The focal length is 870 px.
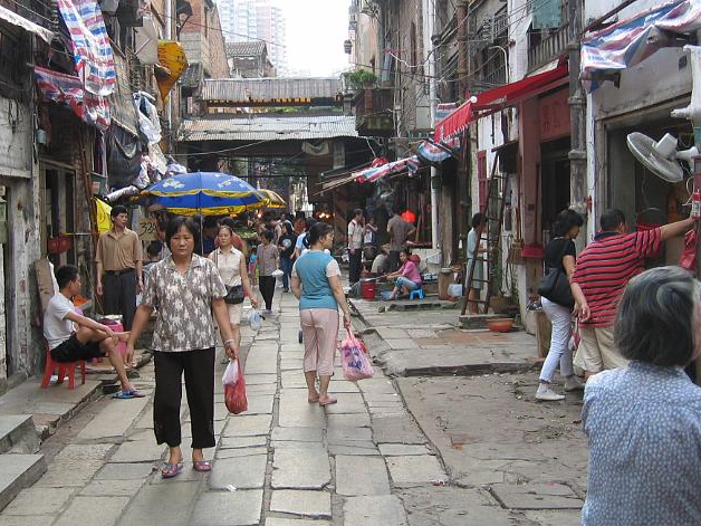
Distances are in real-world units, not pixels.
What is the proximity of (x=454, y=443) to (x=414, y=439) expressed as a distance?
35 cm

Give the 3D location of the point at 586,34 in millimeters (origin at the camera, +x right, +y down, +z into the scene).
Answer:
(2531, -2455, 9334)

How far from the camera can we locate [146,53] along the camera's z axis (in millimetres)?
19419

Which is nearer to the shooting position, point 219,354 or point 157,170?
point 219,354

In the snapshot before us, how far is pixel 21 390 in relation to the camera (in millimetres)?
9070

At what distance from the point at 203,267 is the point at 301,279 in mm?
2032

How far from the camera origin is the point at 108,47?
11424mm

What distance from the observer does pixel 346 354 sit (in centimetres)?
796

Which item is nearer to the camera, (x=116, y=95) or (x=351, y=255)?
(x=116, y=95)

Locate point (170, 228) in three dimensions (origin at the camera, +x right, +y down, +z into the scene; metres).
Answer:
(-1.31, -0.25, 6.30)

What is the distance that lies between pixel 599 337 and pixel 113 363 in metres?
4.77

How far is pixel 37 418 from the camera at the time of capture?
7.72m

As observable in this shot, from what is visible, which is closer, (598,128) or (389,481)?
(389,481)

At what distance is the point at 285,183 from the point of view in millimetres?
54231

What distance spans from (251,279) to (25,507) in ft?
57.2

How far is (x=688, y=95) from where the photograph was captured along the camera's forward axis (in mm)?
7226

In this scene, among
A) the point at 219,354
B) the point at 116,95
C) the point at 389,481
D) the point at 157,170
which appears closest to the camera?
the point at 389,481

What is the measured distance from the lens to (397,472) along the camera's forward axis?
624 centimetres

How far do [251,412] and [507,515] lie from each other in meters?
3.35

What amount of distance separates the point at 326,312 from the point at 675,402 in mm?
5803

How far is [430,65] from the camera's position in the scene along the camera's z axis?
2101cm

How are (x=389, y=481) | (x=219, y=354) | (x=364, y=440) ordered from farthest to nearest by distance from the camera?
(x=219, y=354) > (x=364, y=440) > (x=389, y=481)

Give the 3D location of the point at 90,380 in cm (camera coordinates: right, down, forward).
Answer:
(-284, 128, 953)
